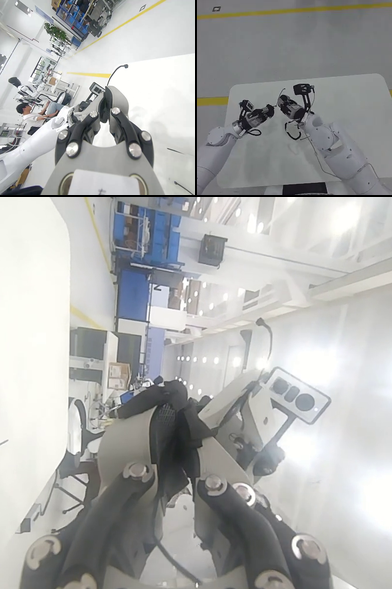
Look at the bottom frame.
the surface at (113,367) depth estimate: 2.22 m.
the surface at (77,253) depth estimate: 3.10 m.
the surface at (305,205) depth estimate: 5.29 m.
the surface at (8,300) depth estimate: 0.38 m.
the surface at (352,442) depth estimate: 4.30 m.
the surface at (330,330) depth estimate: 5.05 m.
